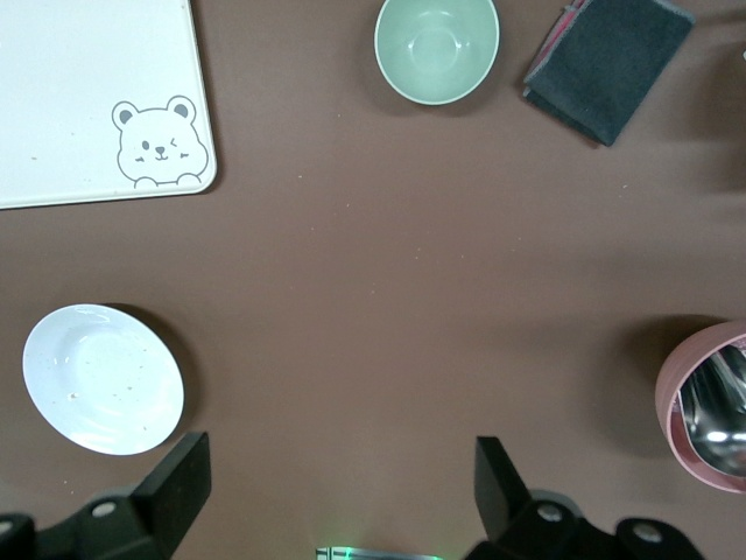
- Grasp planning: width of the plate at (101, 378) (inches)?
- Maybe 8.8 inches.
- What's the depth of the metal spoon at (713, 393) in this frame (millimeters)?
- Roughly 504 millimeters from the viewpoint.
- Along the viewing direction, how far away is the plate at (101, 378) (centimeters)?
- 63.2 centimeters from the camera.
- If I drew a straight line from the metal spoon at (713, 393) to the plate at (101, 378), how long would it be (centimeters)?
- Somewhere around 77.9 centimeters.
